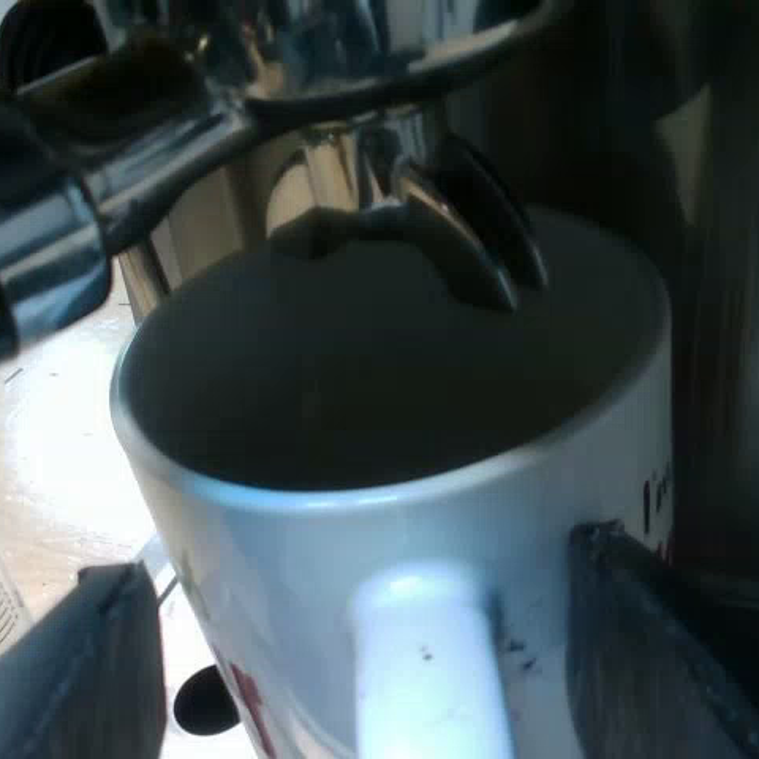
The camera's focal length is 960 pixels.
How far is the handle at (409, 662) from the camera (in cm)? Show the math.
True span ≈ 1.5 cm
Edges: (358, 665), (495, 659)
Span in the image = √((495 − 358)² + (665 − 659)²) = 137 px
Depth = focal length × true span ÷ span in the image = 960 × 1.5 ÷ 137 = 10.5 cm
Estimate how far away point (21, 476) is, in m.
0.395
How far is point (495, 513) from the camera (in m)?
0.113
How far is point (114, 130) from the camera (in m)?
0.096
